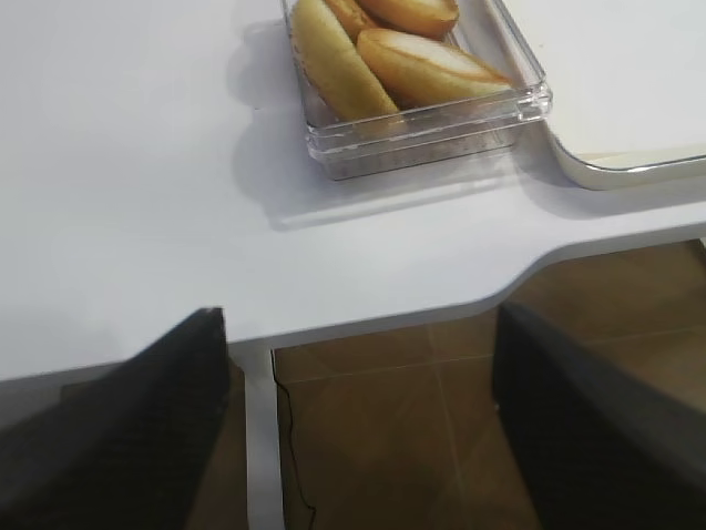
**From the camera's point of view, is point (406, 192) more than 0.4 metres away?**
No

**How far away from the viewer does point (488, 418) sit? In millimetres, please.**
Approximately 1067 millimetres.

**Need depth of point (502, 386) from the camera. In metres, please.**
Maybe 0.12 metres.

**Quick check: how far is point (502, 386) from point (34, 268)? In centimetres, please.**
It's about 30 centimetres.

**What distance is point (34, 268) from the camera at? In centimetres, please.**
32 centimetres, roughly.

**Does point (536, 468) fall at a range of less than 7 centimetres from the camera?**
No

